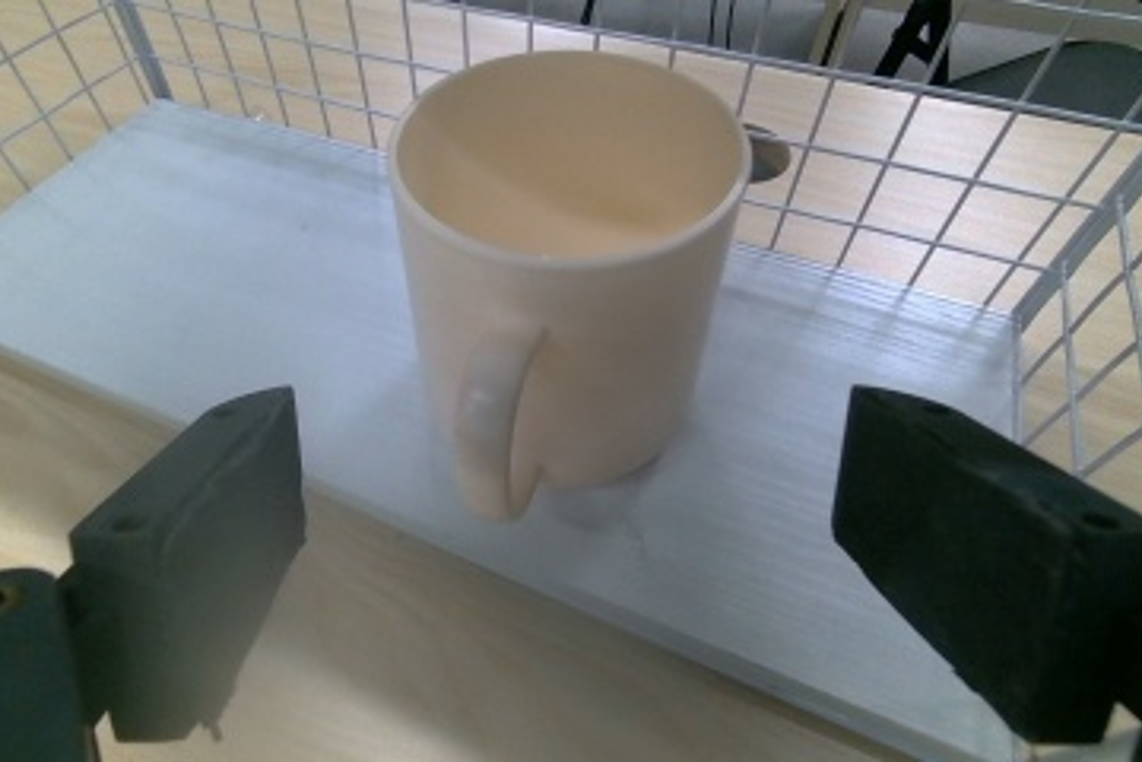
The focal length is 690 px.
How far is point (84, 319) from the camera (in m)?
0.26
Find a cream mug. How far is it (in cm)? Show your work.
Location: (569, 153)
Edge pixels: (552, 53), (620, 473)
Apparent size = √((620 − 552)² + (473 − 53)²) = 425 px
True size ≈ 11.3 cm
Depth = focal length × true size / apparent size = 690 × 11.3 / 425 = 18.3 cm
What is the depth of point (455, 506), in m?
0.20
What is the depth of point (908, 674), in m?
0.17
